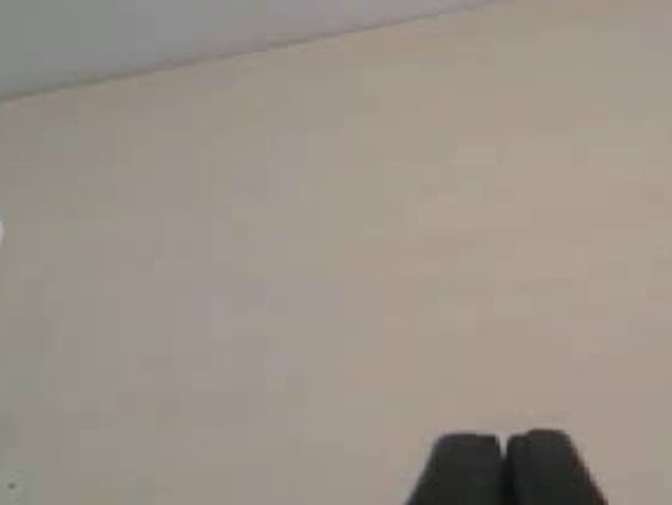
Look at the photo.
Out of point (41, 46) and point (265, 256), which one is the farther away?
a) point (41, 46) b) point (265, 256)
a
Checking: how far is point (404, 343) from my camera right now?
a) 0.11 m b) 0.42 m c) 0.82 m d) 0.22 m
b
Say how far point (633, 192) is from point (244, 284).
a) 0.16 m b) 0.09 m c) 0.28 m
a
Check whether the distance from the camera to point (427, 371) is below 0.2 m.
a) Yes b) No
b
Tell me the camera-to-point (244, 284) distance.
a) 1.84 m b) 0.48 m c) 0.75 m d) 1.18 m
b
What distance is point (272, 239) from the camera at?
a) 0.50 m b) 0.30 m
a
